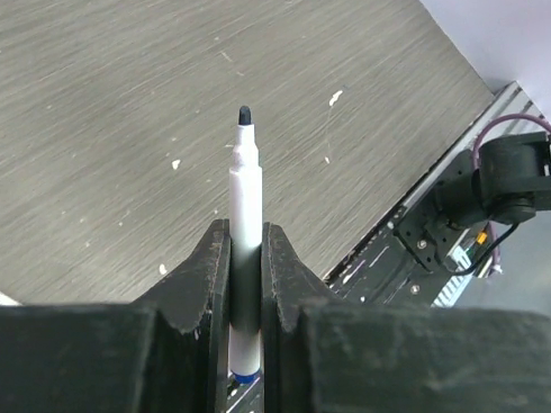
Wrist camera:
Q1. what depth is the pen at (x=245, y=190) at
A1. 11.7 cm.

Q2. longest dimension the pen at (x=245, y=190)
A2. 8.2 cm.

